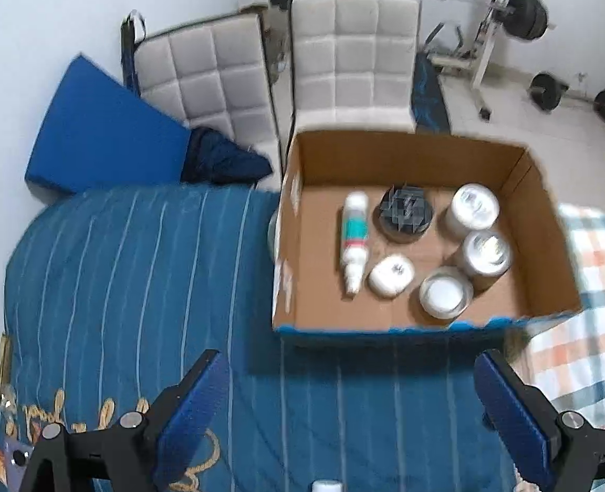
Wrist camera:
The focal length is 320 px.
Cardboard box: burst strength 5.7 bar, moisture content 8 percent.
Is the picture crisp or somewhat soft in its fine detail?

Somewhat soft

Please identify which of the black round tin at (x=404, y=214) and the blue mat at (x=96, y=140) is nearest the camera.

black round tin

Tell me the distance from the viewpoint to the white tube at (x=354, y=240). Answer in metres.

0.399

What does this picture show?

A gripper reaches over a blue striped surface toward a cardboard box holding a white bottle and several round containers, with chairs and weights in the background.

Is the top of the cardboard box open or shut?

Open

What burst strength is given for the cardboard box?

5.7 bar

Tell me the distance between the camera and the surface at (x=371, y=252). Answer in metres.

0.424

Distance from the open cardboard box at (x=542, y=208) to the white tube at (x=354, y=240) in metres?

0.261

